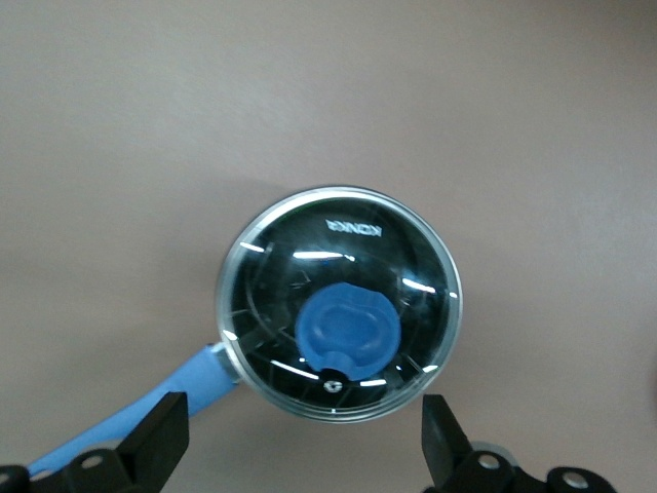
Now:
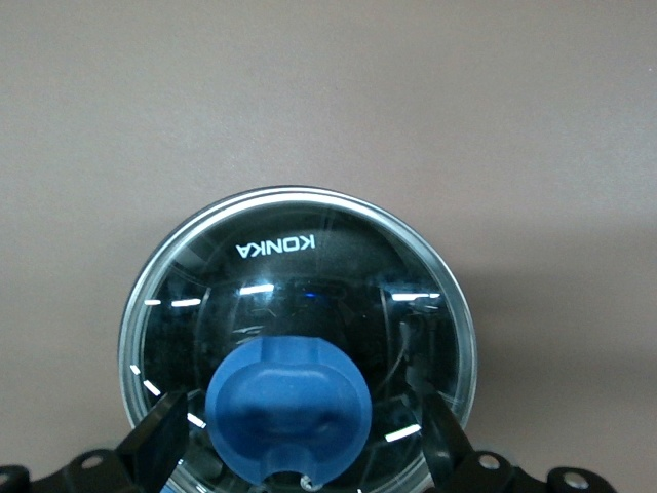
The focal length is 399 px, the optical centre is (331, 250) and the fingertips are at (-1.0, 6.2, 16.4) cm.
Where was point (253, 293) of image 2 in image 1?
[332, 254]
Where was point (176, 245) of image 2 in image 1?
[284, 208]
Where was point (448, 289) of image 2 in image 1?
[452, 288]
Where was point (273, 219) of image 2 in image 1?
[357, 208]
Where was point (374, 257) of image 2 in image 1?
[414, 254]
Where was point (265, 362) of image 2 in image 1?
[343, 299]
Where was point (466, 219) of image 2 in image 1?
[468, 240]
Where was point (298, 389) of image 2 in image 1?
[357, 321]
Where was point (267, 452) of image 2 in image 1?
[328, 353]
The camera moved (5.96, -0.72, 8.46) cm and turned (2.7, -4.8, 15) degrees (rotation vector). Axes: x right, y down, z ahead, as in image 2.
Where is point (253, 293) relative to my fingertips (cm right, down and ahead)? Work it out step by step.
Match in image 1: (332, 254)
Lens distortion: small
Without the rotation = (332, 254) rotated by (-2.7, 4.8, -15) degrees = (369, 268)
Disparity in x = 369 - 253 = 116 px
Pixels from centre = 369 - 331 = 38 px
Depth = (focal length * move right - pixels from centre * move ahead) / disparity = (399 * 5.96 - 38 * 8.46) / 116 = (2378.04 - 321.48) / 116 = 2056.56 / 116 = 17.7 cm
Right of the camera = (x - centre x) * depth / focal length = (253 - 331) * 17.7 / 399 = -3.5 cm
Down from the camera = (y - centre y) * depth / focal length = (293 - 250) * 17.7 / 399 = 1.9 cm
Offset = (right, down, depth) - fingertips = (-3.5, 1.9, 17.7) - (-1.0, 6.2, 16.4) = (-2.5, -4.3, 1.3) cm
Between the fingers? no
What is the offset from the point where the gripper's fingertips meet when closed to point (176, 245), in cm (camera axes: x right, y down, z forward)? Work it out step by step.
Match in image 1: (284, 208)
Lens distortion: small
Without the rotation = (284, 208) rotated by (-2.7, 4.8, -15) degrees = (311, 236)
Disparity in x = 311 - 176 = 135 px
Pixels from centre = 311 - 331 = -20 px
Depth = (focal length * move right - pixels from centre * move ahead) / disparity = (399 * 5.96 - (-20) * 8.46) / 135 = (2378.04 - (-169.2)) / 135 = 2547.24 / 135 = 18.9 cm
Right of the camera = (x - centre x) * depth / focal length = (176 - 331) * 18.9 / 399 = -7.3 cm
Down from the camera = (y - centre y) * depth / focal length = (245 - 250) * 18.9 / 399 = -0.2 cm
Offset = (right, down, depth) - fingertips = (-7.3, -0.2, 18.9) - (-1.0, 6.2, 16.4) = (-6.3, -6.4, 2.5) cm
Between the fingers? no
